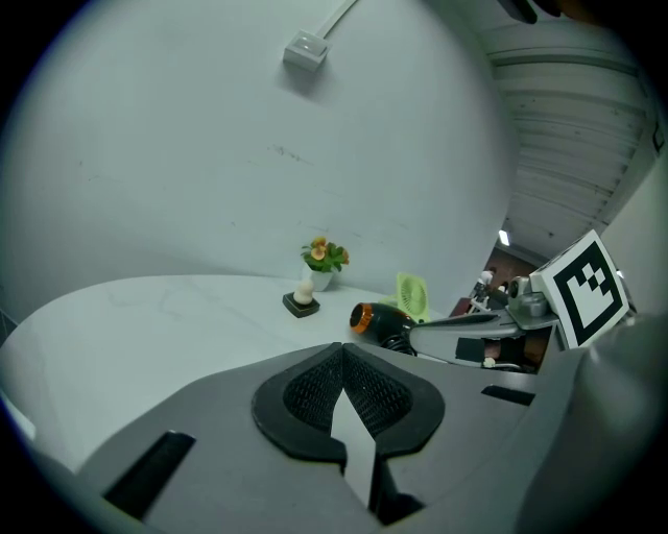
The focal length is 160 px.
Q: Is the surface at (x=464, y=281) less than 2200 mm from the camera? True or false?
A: True
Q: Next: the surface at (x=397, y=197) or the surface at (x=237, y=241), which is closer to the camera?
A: The surface at (x=237, y=241)
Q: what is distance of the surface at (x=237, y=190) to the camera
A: Roughly 298 mm
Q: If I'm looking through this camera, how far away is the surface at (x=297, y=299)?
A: Roughly 317 mm
